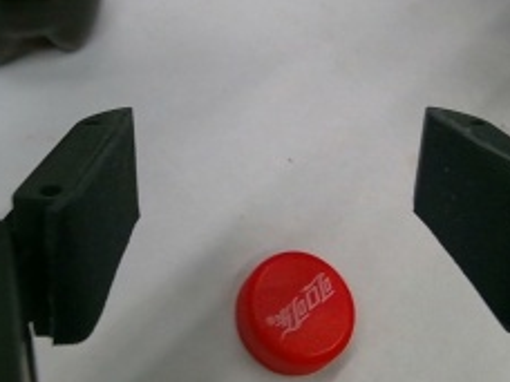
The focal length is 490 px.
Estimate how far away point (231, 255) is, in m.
0.145
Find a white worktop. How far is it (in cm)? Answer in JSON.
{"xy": [309, 39], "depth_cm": 20.6}
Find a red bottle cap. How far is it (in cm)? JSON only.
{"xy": [294, 311], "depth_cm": 12.6}
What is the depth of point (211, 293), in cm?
13.7
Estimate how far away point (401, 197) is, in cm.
17.0
